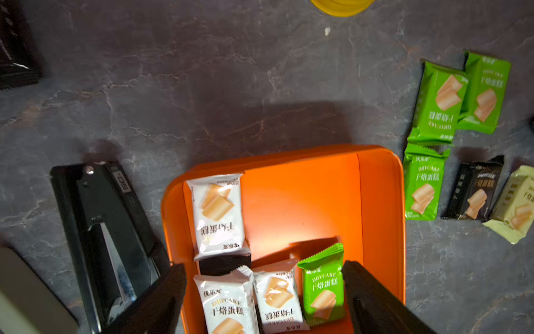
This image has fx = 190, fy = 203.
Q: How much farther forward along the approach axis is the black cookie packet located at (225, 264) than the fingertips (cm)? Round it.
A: 6 centimeters from the fingertips.
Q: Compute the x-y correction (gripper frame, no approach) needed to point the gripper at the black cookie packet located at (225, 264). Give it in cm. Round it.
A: It's 4 centimeters left and 8 centimeters down.
